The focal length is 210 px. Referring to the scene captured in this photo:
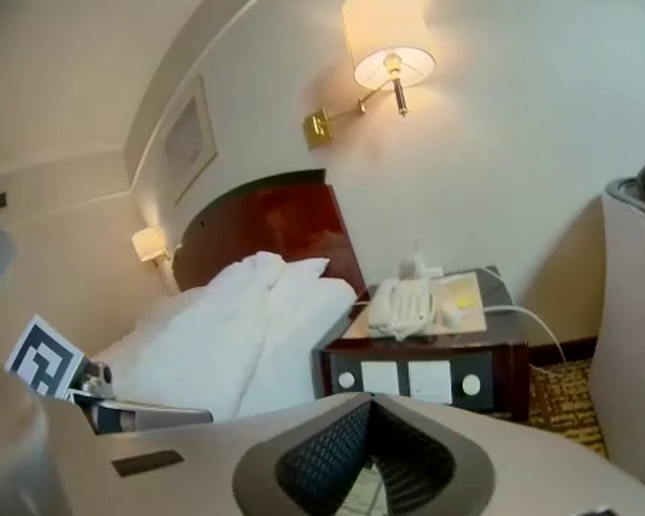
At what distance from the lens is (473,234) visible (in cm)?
63.6

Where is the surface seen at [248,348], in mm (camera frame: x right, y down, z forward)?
(-174, 199, 465)

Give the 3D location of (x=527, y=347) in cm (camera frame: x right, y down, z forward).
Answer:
(34.9, 14.8, 24.6)

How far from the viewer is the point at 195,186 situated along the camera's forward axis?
1.449 m

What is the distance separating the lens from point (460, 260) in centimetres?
68.1

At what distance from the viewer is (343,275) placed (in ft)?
3.130

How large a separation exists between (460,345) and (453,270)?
0.454 metres

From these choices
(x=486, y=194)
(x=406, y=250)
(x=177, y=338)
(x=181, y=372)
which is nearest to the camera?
(x=181, y=372)

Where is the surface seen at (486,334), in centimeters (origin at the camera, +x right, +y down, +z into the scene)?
(31.2, 14.3, 32.1)

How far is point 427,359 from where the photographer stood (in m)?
0.369

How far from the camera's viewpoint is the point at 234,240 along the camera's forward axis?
4.305ft

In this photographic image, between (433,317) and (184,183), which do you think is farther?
(184,183)

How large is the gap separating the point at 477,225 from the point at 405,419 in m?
0.768

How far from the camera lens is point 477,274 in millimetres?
580

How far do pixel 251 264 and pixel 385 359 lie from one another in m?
0.601

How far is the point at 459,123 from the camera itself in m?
0.572

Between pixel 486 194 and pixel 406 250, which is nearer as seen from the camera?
pixel 486 194

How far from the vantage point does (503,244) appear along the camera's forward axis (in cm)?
58.2

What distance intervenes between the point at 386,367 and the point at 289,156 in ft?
3.060

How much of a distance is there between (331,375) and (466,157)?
2.606 ft

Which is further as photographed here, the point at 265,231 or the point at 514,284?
the point at 265,231

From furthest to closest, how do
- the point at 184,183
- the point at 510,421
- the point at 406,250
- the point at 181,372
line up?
1. the point at 184,183
2. the point at 406,250
3. the point at 181,372
4. the point at 510,421

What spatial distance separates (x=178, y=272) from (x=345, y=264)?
6.149 ft
